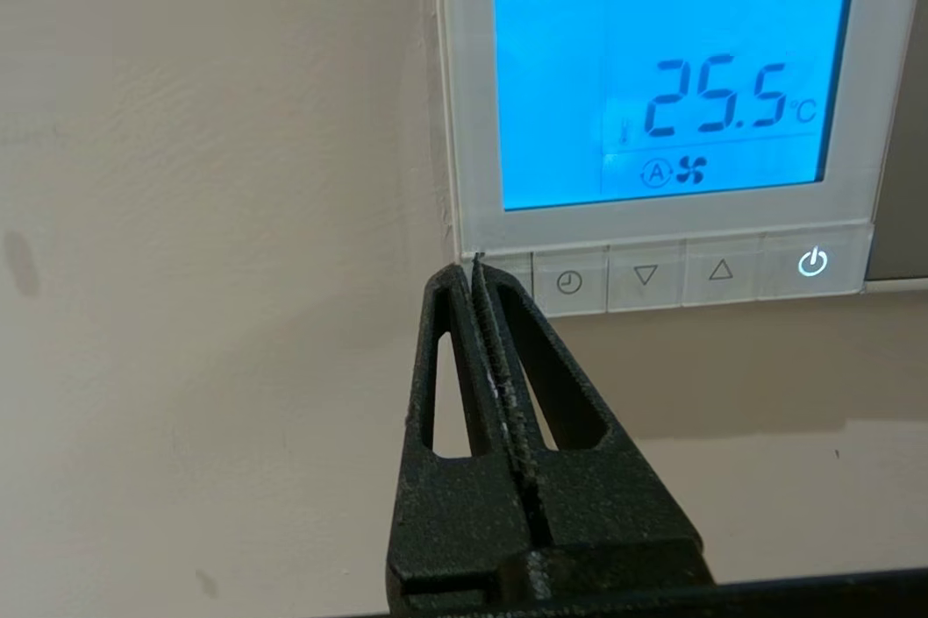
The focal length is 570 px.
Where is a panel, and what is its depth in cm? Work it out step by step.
Pixel: (471, 132)
Opposite edges: (452, 162), (892, 128)
Size in pixels = sqrt((892 - 452)^2 + (162 - 128)^2) = 441 px
Real size: about 8.2 cm
Depth = focal length * real size / size in pixels = 570 * 8.2 / 441 = 10.6 cm
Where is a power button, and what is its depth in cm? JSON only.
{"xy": [811, 262], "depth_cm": 11.3}
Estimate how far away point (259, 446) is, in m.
0.152
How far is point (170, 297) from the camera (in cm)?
13.8
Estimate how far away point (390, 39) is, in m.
0.117
